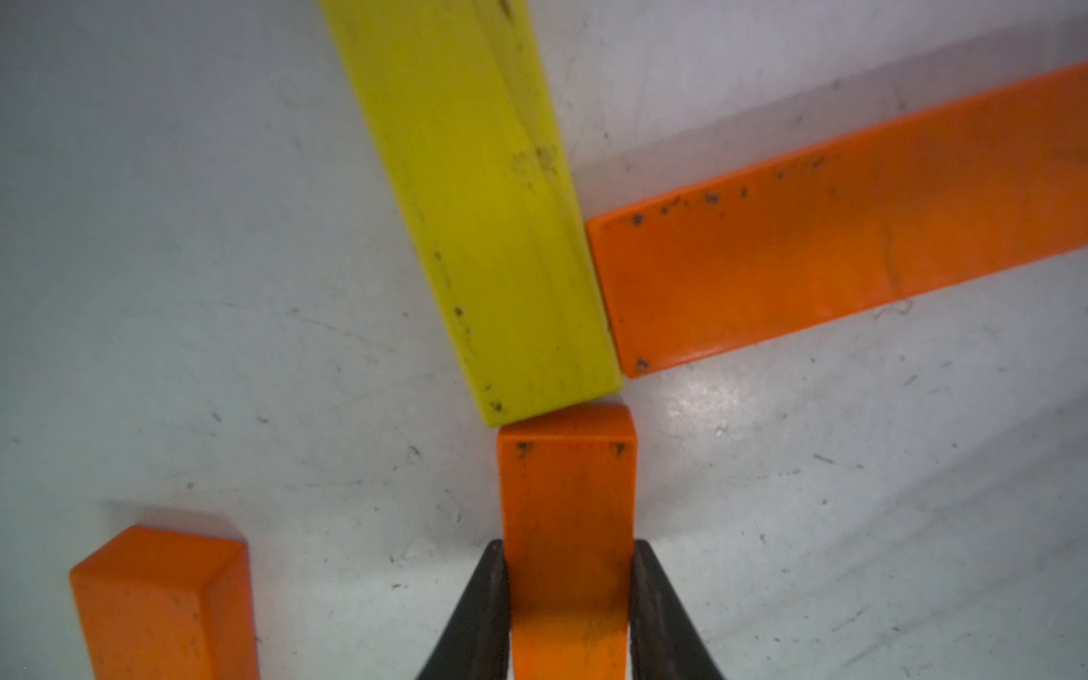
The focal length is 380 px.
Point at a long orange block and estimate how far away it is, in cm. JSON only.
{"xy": [825, 236], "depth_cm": 6.4}
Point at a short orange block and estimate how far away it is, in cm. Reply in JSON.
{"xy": [568, 500], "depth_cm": 7.9}
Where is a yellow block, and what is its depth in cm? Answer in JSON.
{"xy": [489, 224], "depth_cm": 6.2}
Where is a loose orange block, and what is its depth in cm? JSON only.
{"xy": [165, 607], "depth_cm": 8.8}
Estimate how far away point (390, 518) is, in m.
0.097
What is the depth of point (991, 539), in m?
0.103
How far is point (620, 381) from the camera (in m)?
0.072
